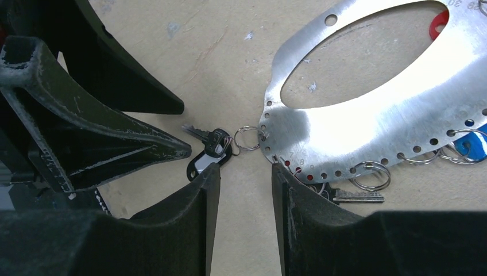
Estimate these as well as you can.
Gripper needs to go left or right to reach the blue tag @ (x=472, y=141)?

right

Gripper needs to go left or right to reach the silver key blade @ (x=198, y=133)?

left

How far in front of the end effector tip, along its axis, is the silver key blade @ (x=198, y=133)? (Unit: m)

0.061 m

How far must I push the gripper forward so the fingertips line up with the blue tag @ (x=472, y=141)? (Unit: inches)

0.3 in

